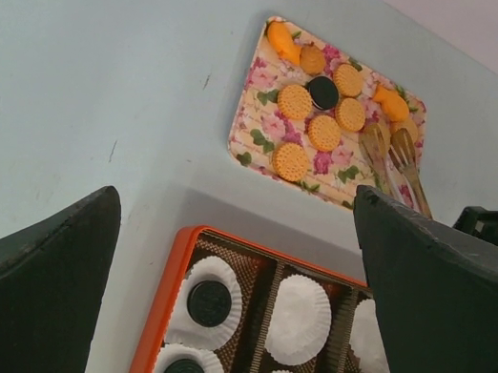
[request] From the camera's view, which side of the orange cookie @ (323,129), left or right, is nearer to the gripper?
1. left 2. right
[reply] 1.
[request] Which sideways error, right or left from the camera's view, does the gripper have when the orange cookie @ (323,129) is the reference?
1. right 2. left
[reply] 2.
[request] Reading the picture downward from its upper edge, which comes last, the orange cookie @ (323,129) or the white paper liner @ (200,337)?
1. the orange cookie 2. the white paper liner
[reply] 2.
